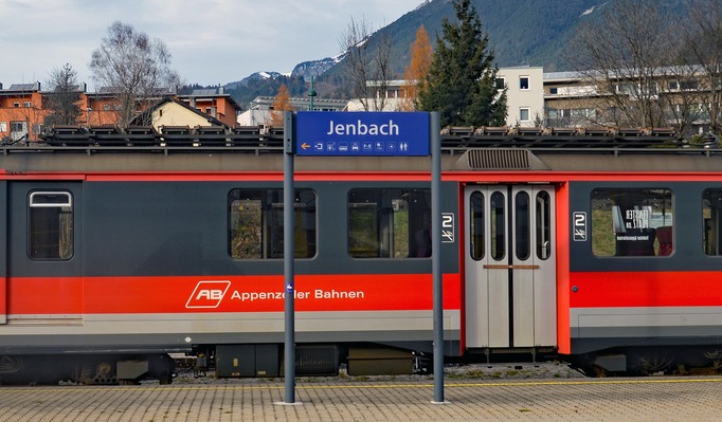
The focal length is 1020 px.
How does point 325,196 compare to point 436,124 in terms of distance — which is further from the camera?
point 325,196

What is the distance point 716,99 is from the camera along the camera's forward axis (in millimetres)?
49754

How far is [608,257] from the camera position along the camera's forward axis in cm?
1449

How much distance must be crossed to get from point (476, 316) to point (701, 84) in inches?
1588

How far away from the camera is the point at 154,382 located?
1497cm

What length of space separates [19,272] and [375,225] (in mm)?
4881

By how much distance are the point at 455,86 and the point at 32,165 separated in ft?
136

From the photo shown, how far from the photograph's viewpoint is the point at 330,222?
14.1m

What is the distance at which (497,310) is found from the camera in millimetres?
14406

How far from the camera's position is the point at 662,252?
14629 millimetres

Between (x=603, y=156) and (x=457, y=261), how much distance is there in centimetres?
268

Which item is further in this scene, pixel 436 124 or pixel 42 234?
pixel 42 234

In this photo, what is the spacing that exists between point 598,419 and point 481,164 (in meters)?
5.06

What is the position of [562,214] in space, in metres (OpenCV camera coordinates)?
(2.89, 0.04, 14.49)

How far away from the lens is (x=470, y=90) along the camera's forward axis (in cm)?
5387

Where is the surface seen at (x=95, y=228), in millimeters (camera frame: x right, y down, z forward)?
(-3618, 245, 13916)

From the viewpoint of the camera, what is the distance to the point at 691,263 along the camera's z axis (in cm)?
1464

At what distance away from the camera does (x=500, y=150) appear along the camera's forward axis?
14.6 m

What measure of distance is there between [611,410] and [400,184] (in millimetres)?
4745

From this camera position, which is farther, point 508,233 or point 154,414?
point 508,233

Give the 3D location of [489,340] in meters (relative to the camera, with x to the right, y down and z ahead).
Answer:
(1.83, 1.83, 14.39)
